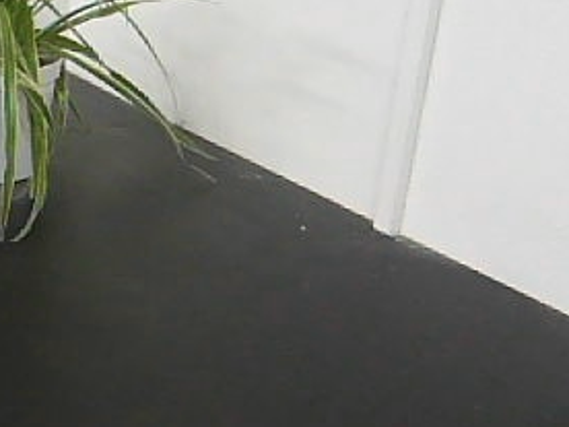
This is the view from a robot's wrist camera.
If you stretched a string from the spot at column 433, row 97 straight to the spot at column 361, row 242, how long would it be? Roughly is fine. 155mm.
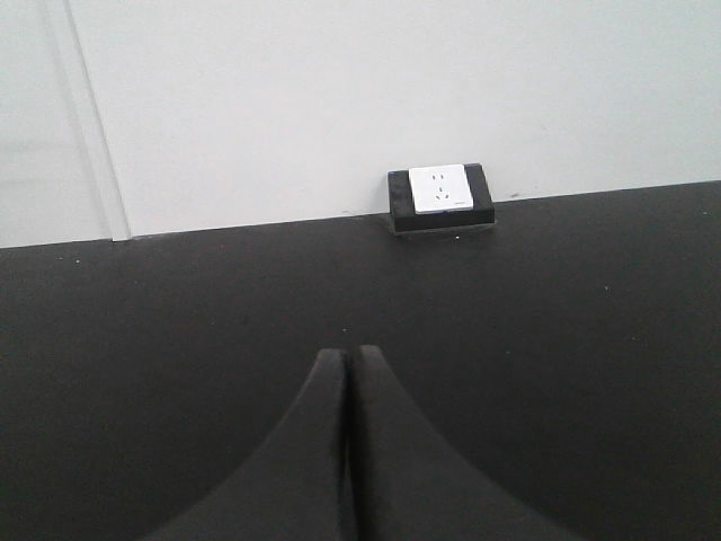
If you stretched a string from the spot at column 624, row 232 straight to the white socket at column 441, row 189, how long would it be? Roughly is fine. 250mm.
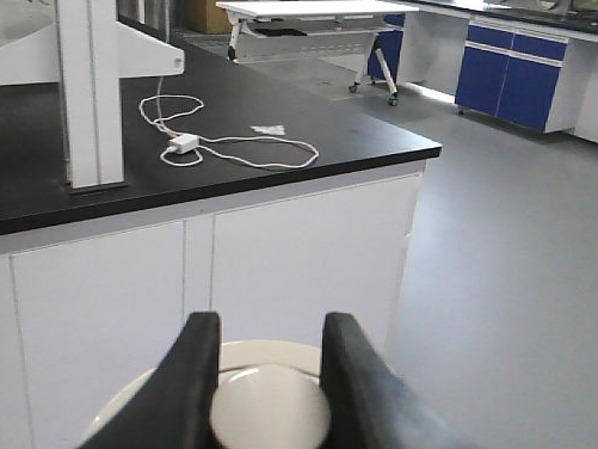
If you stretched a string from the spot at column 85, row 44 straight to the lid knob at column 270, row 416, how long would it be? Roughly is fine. 791mm.
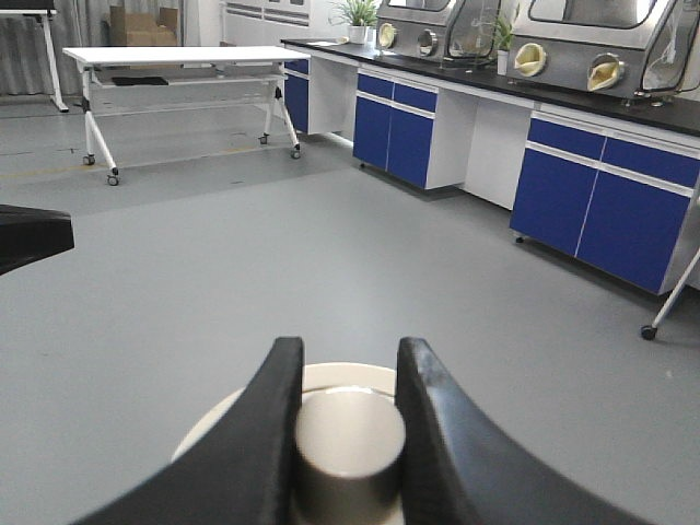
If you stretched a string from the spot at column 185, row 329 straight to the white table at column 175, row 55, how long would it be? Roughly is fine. 2168mm.
